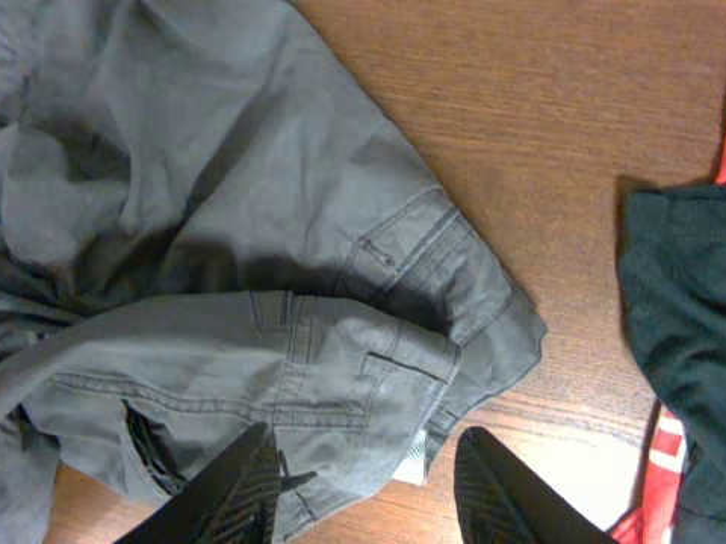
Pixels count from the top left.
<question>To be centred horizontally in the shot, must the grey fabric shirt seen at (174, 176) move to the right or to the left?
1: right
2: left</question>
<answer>1: right</answer>
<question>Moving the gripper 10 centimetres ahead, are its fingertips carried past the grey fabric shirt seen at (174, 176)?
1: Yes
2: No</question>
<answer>2: No</answer>
